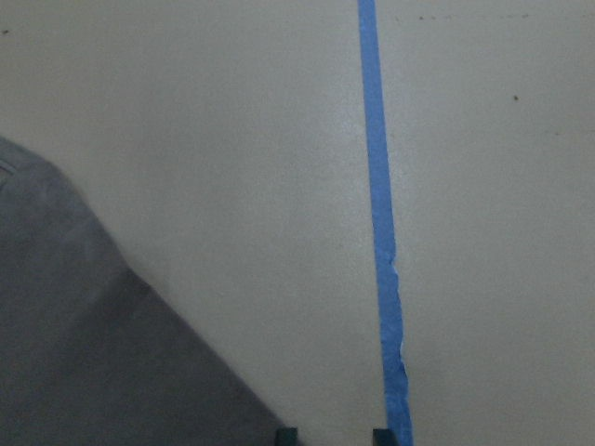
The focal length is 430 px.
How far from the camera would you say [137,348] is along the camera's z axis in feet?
0.61

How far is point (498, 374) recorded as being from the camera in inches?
7.05

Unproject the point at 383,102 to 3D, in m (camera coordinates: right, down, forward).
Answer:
(0.046, -0.064, 0.232)

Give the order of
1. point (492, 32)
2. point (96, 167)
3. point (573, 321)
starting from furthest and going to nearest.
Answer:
point (492, 32)
point (96, 167)
point (573, 321)

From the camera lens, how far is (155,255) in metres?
0.20

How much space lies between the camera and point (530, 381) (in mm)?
178

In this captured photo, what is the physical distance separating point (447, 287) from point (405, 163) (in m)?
0.07

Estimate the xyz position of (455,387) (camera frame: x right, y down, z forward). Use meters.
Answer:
(0.065, 0.069, 0.178)

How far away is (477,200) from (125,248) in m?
0.17

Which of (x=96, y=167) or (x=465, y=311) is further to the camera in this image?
(x=96, y=167)

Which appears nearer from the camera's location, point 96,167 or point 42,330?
point 42,330

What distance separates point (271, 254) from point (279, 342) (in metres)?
0.04

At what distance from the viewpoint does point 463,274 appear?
0.20 meters

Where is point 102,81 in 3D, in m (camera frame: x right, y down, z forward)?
(-0.110, -0.079, 0.241)

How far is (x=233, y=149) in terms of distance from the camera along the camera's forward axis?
22.3 centimetres

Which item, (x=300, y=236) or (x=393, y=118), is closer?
(x=300, y=236)

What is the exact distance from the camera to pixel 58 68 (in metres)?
0.24

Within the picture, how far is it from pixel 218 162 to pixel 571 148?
180 mm

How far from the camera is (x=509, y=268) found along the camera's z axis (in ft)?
0.64

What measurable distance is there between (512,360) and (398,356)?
4.8cm

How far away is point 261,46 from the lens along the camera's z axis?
0.25m

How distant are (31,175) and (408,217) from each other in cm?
18.9

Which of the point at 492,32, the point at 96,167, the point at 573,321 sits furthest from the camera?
the point at 492,32
